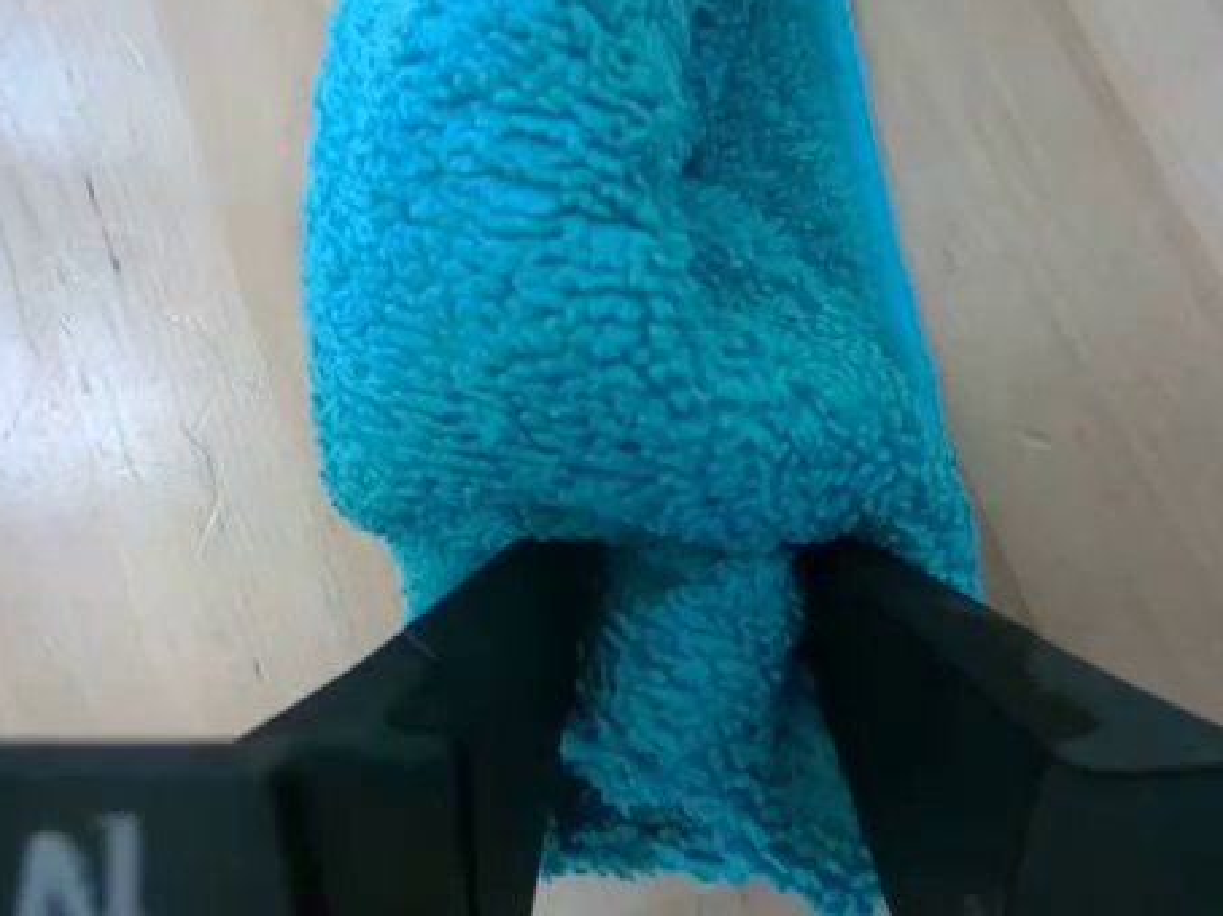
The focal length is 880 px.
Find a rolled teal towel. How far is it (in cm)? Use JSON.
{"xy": [620, 378], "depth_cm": 8.8}
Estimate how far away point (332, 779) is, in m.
0.039
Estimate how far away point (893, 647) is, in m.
0.085
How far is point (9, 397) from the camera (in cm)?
15.7
